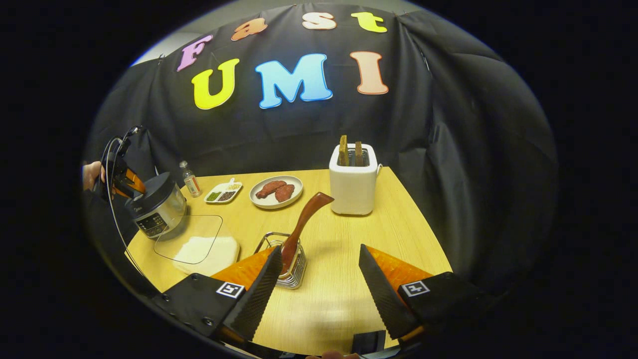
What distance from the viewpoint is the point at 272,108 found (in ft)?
2.19

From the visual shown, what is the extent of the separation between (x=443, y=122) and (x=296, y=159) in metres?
0.81

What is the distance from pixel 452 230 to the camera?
525 mm

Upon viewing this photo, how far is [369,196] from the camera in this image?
0.40m

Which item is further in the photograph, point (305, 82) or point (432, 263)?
point (305, 82)

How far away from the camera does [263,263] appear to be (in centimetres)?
10.4

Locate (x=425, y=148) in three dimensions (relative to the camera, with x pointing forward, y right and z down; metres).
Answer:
(0.712, 0.570, -0.212)

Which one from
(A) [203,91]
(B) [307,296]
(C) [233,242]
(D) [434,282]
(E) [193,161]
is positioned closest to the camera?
(D) [434,282]

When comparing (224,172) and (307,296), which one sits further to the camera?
(224,172)

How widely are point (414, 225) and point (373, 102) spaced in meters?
0.65

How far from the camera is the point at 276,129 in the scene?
0.72 meters

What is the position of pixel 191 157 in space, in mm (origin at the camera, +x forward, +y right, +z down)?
(756, -813, -179)

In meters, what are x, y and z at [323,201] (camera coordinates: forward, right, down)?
(0.255, 0.005, 0.034)

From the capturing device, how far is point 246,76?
1.854ft

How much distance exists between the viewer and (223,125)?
0.68 m

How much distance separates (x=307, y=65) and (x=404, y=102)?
1.740 ft

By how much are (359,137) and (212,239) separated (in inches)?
30.84

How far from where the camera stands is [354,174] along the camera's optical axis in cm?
37.0

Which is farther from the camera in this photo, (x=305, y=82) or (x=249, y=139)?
(x=249, y=139)

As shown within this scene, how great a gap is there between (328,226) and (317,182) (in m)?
0.26

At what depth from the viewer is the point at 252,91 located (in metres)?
0.61

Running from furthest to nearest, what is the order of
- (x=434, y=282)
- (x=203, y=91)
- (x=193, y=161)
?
(x=193, y=161) > (x=203, y=91) > (x=434, y=282)
